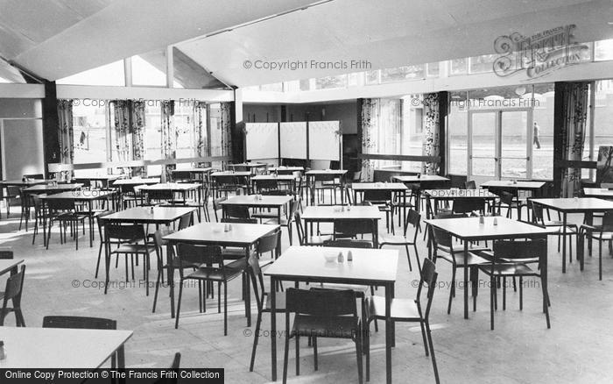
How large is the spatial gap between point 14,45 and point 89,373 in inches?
397

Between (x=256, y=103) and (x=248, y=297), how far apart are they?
542 inches

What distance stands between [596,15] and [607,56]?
3635 millimetres

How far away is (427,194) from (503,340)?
446 cm

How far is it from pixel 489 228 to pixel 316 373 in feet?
8.56

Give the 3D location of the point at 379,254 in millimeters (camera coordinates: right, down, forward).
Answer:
(598, 512, 4832)

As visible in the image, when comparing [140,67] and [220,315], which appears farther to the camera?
[140,67]

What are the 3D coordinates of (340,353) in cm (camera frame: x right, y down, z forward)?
(27, 128, 469)

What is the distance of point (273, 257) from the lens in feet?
25.4

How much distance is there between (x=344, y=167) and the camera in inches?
715

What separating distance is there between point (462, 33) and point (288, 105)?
10051mm

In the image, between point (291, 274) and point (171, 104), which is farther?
point (171, 104)

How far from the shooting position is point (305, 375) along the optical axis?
431cm

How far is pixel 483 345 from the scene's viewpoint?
4.86 metres

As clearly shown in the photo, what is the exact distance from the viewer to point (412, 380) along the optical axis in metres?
4.20

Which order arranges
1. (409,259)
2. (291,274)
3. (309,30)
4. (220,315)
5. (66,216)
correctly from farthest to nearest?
(309,30)
(66,216)
(409,259)
(220,315)
(291,274)

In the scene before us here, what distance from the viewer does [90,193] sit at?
9695 mm

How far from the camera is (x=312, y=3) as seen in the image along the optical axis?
25.8 ft

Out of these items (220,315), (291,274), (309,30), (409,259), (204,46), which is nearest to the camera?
(291,274)

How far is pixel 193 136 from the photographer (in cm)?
1656

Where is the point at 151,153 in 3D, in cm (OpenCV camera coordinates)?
(-416, -102, 1583)

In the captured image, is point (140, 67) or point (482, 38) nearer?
point (482, 38)

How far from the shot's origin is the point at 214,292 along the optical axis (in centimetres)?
657
